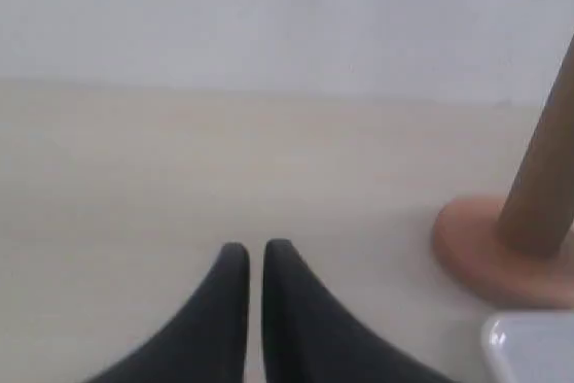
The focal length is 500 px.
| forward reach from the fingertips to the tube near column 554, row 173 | 24.7 cm |
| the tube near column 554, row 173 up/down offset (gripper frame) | down 6.5 cm |
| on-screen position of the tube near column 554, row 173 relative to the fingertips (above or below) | above |
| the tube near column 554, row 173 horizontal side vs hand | right |
